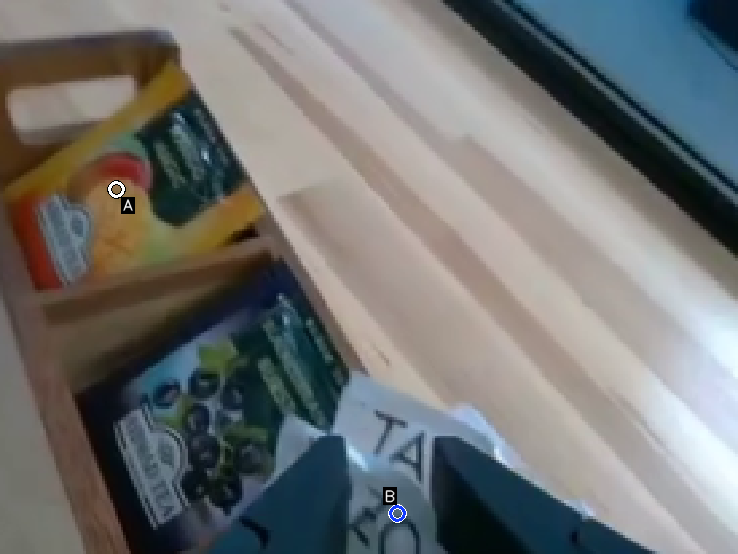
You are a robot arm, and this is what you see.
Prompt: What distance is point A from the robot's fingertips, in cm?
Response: ~13.9 centimeters

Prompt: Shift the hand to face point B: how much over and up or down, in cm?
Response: left by 0.2 centimeters, down by 0.1 centimeters

